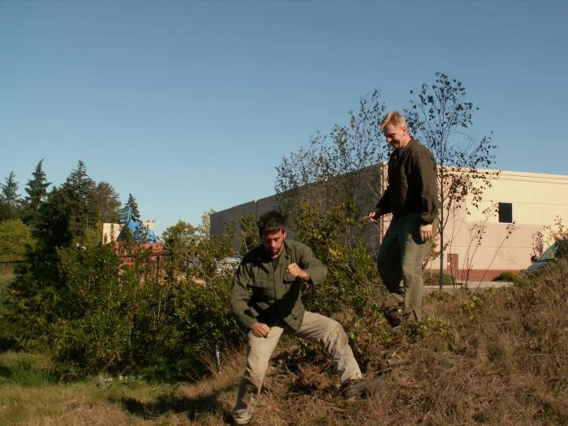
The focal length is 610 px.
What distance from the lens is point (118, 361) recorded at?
8.55 meters

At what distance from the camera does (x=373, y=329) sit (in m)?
5.77

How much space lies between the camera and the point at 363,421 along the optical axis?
4.86 metres

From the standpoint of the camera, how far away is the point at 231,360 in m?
7.34

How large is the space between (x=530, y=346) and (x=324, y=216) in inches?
127

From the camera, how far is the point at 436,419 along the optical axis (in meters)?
4.73

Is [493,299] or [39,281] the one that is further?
[39,281]

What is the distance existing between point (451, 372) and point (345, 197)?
15.1m

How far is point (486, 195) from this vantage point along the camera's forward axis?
116ft

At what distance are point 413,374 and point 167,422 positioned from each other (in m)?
2.37

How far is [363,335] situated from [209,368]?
8.52 feet

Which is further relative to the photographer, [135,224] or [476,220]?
[476,220]

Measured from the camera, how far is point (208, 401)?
20.7 feet

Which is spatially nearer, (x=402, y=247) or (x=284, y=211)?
(x=402, y=247)

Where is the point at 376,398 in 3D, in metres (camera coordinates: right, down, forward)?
(0.76, 1.53, 5.04)

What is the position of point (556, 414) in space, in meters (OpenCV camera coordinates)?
(2.07, 1.53, 4.63)

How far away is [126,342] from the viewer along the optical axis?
336 inches

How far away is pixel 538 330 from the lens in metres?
5.88

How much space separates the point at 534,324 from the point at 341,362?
7.19ft

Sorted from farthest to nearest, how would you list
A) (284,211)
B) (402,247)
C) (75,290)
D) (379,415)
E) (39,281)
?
(284,211) > (39,281) > (75,290) > (402,247) > (379,415)

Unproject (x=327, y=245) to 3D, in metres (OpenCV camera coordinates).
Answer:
(0.53, 0.40, 7.48)

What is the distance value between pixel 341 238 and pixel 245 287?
10.5 ft

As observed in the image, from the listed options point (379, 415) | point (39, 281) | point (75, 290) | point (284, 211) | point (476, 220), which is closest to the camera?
point (379, 415)
